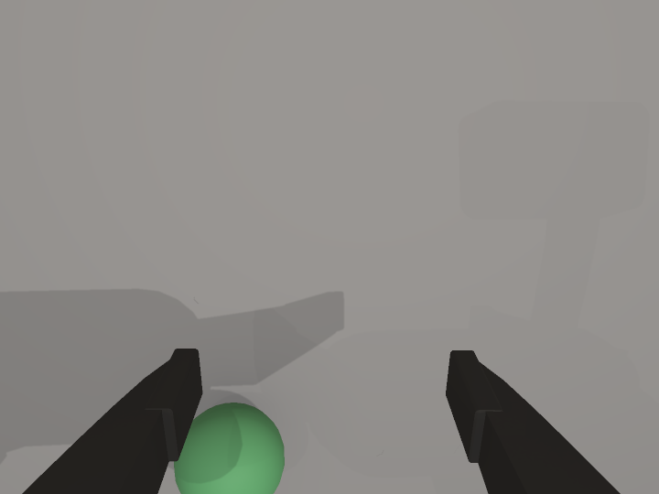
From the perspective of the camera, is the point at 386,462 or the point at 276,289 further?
the point at 386,462

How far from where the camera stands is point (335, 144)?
183mm

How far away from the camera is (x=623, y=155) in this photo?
19.7cm

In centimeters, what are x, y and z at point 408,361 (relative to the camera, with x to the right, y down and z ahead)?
(3.4, 5.0, 21.7)

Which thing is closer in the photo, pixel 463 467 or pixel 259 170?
pixel 259 170

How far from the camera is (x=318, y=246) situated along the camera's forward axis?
0.641 ft

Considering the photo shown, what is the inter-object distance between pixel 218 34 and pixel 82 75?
0.155 feet

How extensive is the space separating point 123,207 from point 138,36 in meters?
0.059

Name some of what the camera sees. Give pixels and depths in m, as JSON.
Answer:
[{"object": "ball", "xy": [231, 453], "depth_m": 0.179}]

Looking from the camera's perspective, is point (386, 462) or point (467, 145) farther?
point (386, 462)

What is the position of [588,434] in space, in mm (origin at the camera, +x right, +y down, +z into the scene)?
(126, 91, 242)

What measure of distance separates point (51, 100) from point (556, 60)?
178mm

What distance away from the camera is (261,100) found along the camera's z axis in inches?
6.90

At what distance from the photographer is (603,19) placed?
0.179 meters

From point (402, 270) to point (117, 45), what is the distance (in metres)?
0.131

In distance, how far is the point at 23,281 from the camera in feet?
0.614

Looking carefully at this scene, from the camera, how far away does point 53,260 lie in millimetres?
186

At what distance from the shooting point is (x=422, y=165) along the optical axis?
0.189m
